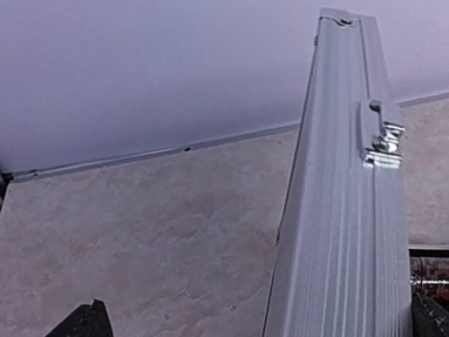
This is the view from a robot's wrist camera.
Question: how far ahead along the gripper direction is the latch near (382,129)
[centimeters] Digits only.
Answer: 5.4

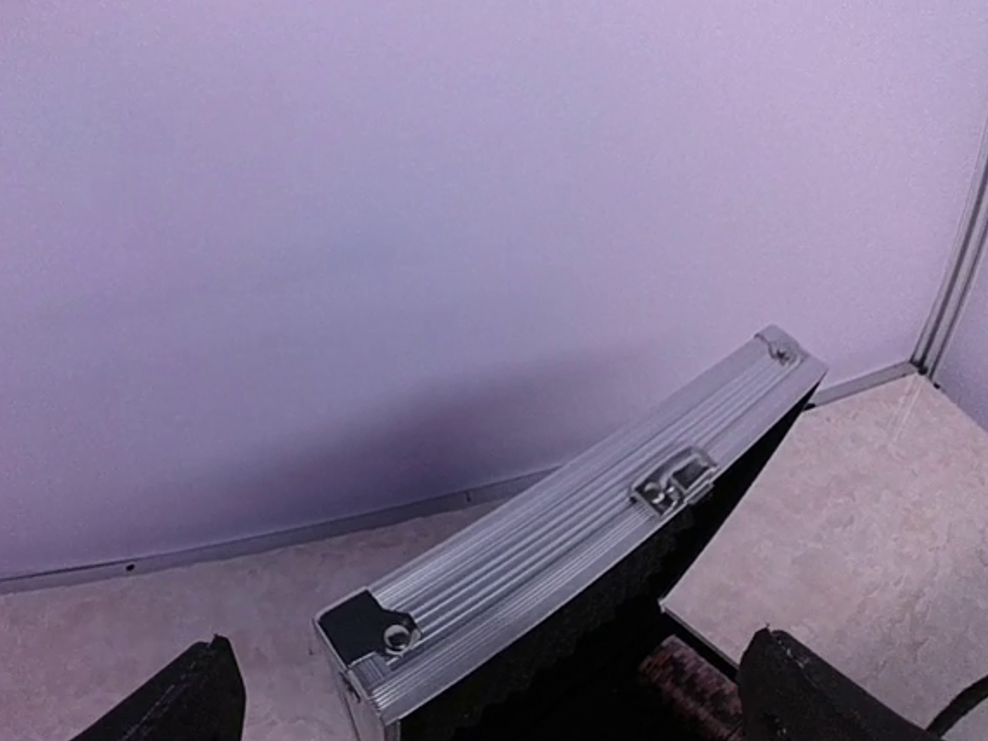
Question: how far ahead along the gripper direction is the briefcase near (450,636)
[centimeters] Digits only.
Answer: 2.9

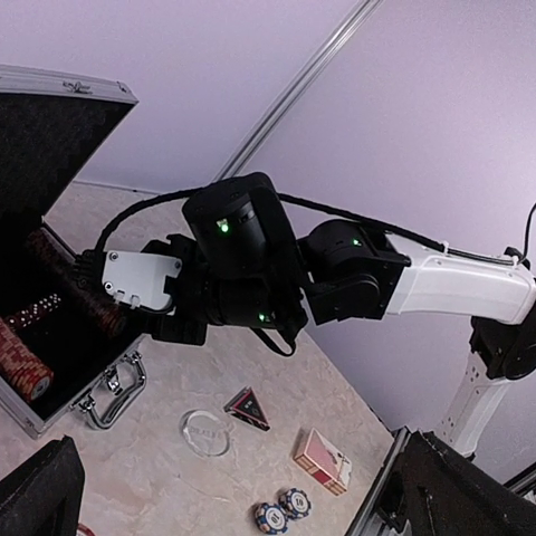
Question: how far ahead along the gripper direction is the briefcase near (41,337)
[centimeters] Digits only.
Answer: 24.5

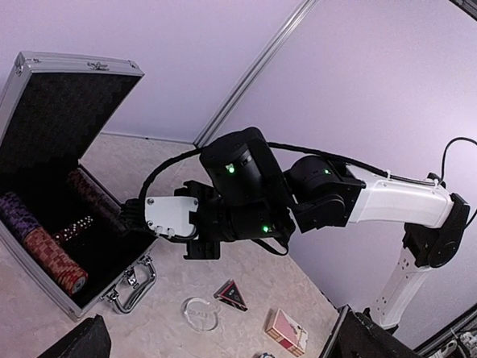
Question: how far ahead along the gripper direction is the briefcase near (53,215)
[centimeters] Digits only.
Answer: 25.9

